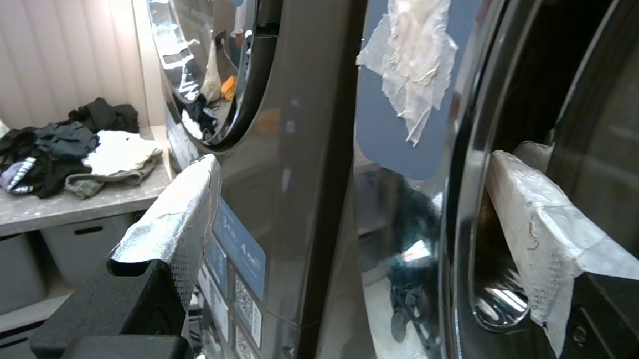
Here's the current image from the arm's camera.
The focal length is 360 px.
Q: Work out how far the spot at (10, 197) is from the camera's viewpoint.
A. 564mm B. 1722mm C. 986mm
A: C.
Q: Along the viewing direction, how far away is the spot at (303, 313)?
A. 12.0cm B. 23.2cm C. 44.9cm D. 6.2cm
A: C.
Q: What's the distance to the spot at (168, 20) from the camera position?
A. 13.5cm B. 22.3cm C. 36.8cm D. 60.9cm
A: D.
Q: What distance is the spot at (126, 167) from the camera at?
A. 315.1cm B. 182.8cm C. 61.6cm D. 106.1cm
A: D.
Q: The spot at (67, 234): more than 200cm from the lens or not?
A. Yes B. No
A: B.
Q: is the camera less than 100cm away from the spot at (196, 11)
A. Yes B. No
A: A.
